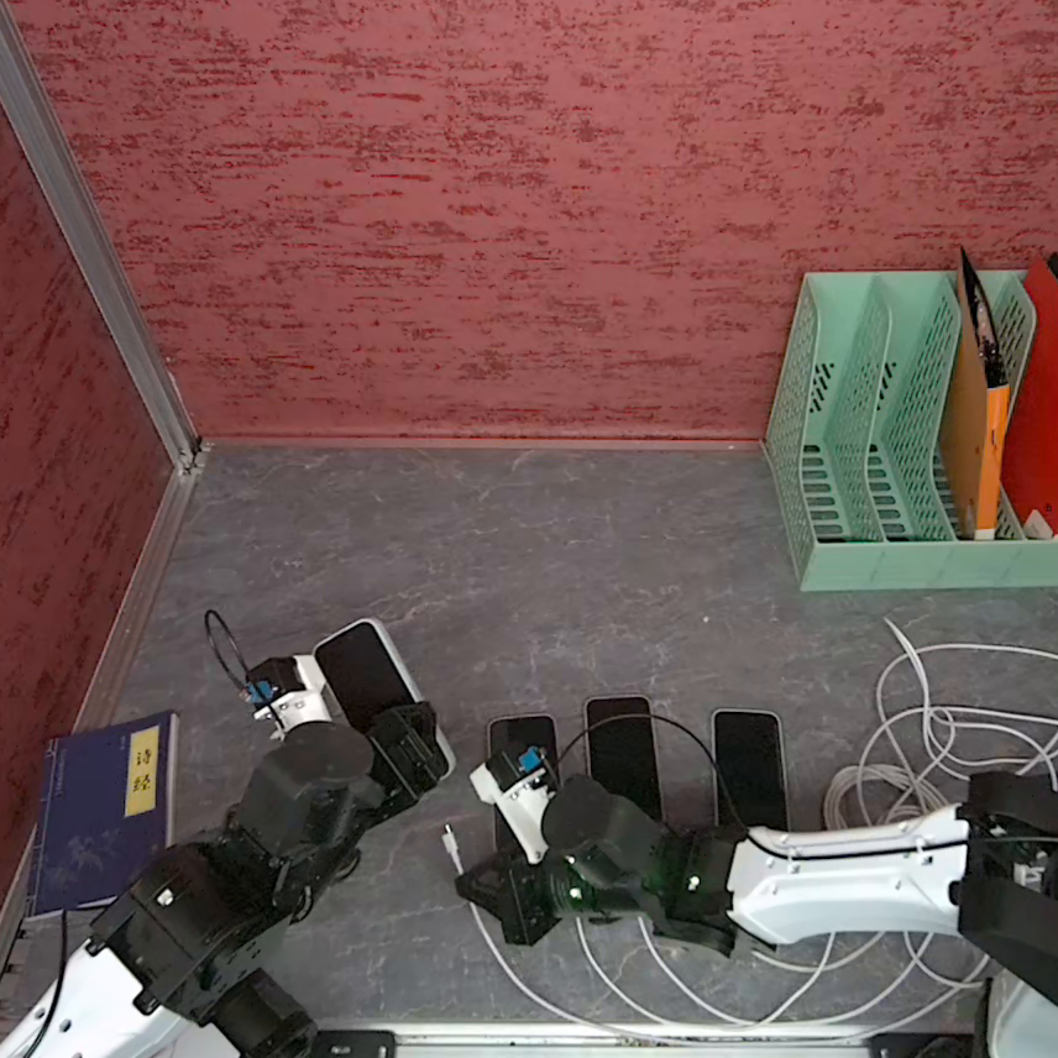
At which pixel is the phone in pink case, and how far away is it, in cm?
(619, 747), 92.2 cm
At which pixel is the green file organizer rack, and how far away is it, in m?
(874, 478), 1.186 m
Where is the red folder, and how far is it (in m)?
(1057, 454), 0.950 m
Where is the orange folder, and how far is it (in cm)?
(980, 439), 91.6 cm
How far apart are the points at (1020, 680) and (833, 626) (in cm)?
21.1
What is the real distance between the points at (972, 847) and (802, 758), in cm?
46.8
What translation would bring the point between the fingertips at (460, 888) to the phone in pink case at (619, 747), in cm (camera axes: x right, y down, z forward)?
14.7, -9.1, 13.6
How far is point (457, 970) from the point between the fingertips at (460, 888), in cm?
9.1
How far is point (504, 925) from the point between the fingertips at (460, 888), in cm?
9.3
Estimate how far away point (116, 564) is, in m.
1.11
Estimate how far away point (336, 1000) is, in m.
0.80
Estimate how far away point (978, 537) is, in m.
1.04
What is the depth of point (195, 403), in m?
1.22
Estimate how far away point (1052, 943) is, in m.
0.44
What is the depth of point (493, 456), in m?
1.23
